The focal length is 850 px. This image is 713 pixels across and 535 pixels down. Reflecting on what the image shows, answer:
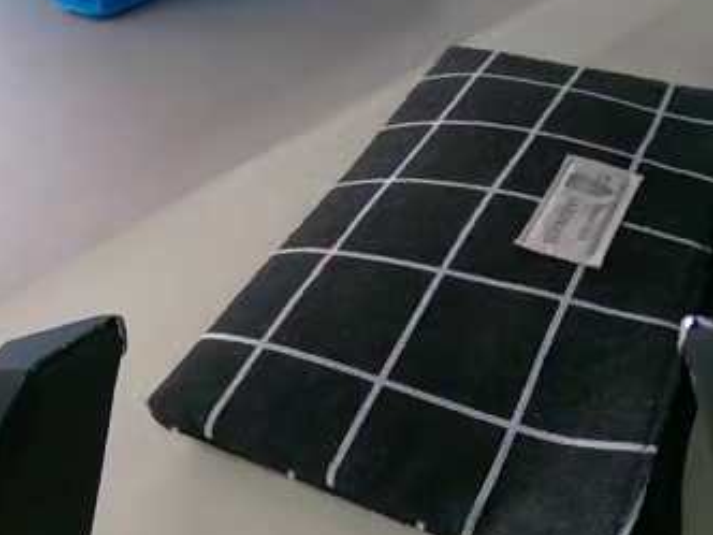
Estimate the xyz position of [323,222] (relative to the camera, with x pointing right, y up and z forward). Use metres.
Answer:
(-0.011, 0.014, 0.269)

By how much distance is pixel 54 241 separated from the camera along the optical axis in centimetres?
29.3

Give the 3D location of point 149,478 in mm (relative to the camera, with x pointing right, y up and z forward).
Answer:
(-52, -53, 206)

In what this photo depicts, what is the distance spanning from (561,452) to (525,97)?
0.520ft

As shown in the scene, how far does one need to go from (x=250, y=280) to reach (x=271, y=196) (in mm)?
56

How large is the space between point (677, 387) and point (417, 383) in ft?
0.20

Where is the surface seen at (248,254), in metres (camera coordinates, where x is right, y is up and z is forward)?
(-0.036, 0.004, 0.276)

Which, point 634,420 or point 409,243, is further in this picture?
point 409,243

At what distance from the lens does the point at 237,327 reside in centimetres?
23.1

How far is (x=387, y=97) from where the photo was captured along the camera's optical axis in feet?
1.18

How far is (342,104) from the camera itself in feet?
1.18

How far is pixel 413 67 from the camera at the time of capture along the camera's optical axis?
0.38 m

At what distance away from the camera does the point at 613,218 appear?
0.832 feet

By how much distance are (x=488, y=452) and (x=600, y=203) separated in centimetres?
10.0

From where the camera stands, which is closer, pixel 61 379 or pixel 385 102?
pixel 61 379

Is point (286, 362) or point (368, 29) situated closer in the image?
point (286, 362)

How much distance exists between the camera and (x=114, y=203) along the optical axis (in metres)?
0.31

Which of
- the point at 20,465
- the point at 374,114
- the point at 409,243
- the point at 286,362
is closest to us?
the point at 20,465

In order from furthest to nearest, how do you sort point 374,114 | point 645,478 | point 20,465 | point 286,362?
point 374,114 > point 286,362 > point 645,478 > point 20,465

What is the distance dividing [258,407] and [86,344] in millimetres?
123

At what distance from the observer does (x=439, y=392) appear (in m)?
0.21

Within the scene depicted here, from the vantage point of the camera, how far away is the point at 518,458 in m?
0.19
